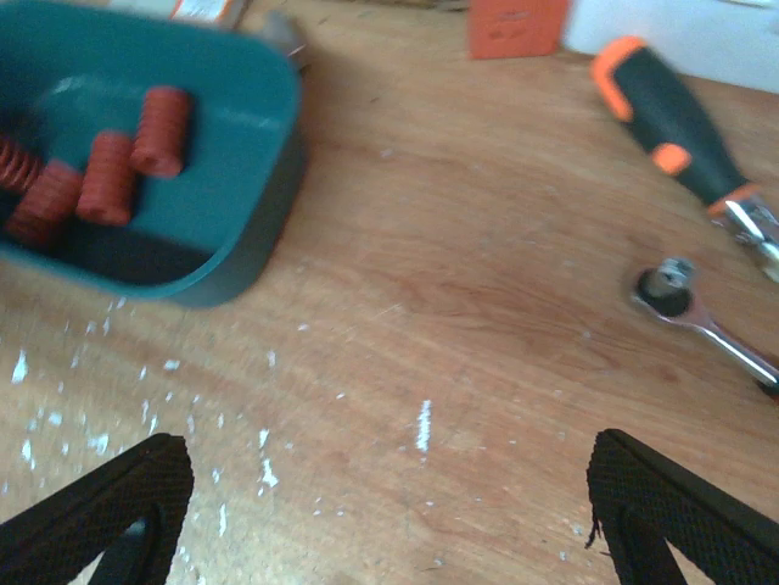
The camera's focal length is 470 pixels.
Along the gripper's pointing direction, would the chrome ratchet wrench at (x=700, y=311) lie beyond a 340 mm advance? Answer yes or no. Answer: no
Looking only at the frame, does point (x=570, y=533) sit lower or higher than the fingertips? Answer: Point (x=570, y=533) is lower in the frame.
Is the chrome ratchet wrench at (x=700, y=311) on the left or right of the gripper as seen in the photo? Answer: Right, judging by the image.
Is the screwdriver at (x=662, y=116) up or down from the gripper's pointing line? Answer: In the gripper's frame, the vertical direction toward the screwdriver at (x=662, y=116) is up.
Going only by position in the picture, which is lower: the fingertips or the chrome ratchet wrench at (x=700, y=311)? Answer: The fingertips are lower in the picture.
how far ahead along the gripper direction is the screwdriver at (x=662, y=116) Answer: 21.5 cm.
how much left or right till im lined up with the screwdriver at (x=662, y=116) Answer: Best guess: 15.3 cm to the right.
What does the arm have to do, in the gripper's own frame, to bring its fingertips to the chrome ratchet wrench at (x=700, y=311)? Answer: Go 16.5 cm to the right, 5.0 cm down and 15.1 cm forward.
